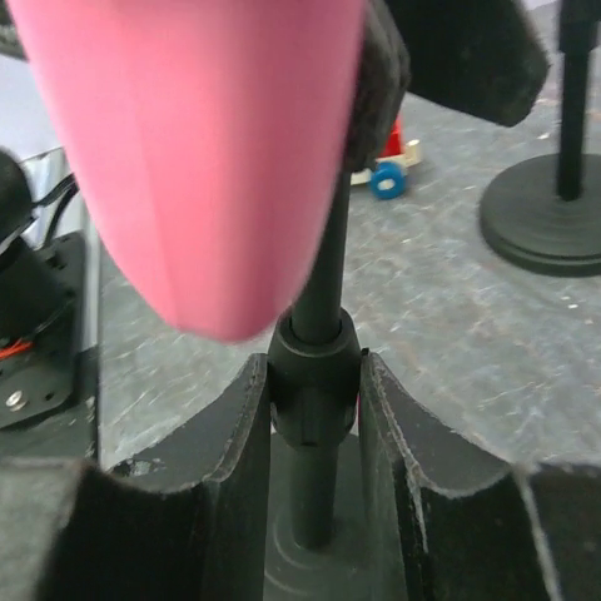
If I poke the toy car on its right side, will it slide toward the centre of the photo?
Answer: Yes
Measuring the gap starting at the gripper and ending at the toy car, which direction would the ruler point, from the camera's view, right or left?
Answer: Right
